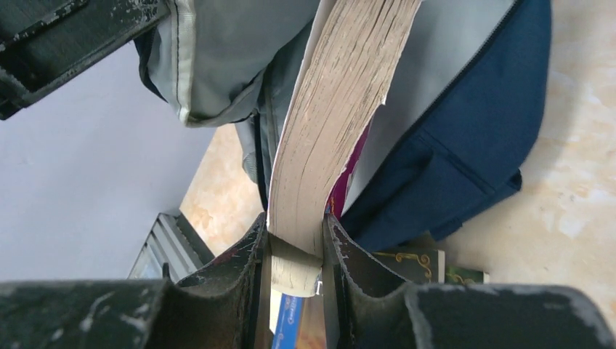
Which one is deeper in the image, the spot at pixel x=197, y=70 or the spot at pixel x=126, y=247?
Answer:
The spot at pixel x=126, y=247
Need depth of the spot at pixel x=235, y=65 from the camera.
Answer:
25.1 cm
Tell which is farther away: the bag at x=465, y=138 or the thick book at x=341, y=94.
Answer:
The bag
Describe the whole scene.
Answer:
A black gripper holds a thick book with its page edges showing, next to an open grey and navy fabric bag. The bag rests on a beige, mottled surface. A blue strip-like item and some dark, flat items lie beneath the book.
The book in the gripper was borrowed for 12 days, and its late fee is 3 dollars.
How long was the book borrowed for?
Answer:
The book was borrowed for 12 days.
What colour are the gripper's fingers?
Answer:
Black
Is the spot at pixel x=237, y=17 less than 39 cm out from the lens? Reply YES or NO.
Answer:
YES
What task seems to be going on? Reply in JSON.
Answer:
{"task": "moving a book into or out of a fabric bag"}
